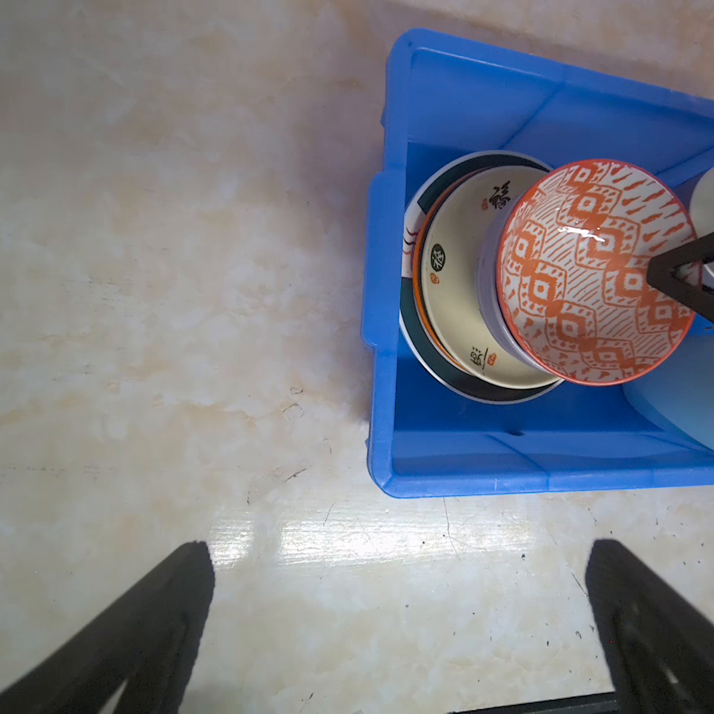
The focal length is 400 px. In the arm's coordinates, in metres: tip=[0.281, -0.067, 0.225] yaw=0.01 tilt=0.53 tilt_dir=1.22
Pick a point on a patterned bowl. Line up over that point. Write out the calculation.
Patterned bowl: pixel (589, 321)
Where the gripper would land: (331, 423)
Error right in the picture: about 0.163 m
Error up in the picture: about 0.069 m
Picture right, in the arm's axes = (cos(yaw), sin(yaw)) = (cos(0.01), sin(0.01)) = (1.000, 0.010)
Picture up, in the arm's axes = (-sin(yaw), cos(yaw)) = (-0.010, 1.000)
Move = error right * picture right + error up * picture up = 0.163 * (1.000, 0.010) + 0.069 * (-0.010, 1.000) = (0.162, 0.071) m
New position = tip + move = (0.281, -0.067) + (0.162, 0.071) = (0.443, 0.004) m
Distance to move = sqrt(0.162^2 + 0.071^2) = 0.177 m
Lined up to begin with (within 0.02 m)? 0.177 >= 0.02, so no
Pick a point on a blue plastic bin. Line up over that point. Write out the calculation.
Blue plastic bin: pixel (470, 95)
Where the gripper would land: (331, 423)
Error right in the picture: about 0.084 m
Error up in the picture: about 0.205 m
Picture right, in the arm's axes = (cos(yaw), sin(yaw)) = (cos(0.01), sin(0.01)) = (1.000, 0.010)
Picture up, in the arm's axes = (-sin(yaw), cos(yaw)) = (-0.010, 1.000)
Move = error right * picture right + error up * picture up = 0.084 * (1.000, 0.010) + 0.205 * (-0.010, 1.000) = (0.082, 0.206) m
New position = tip + move = (0.281, -0.067) + (0.082, 0.206) = (0.363, 0.139) m
Distance to move = sqrt(0.082^2 + 0.206^2) = 0.222 m
Lined up to begin with (within 0.02 m)? 0.222 >= 0.02, so no
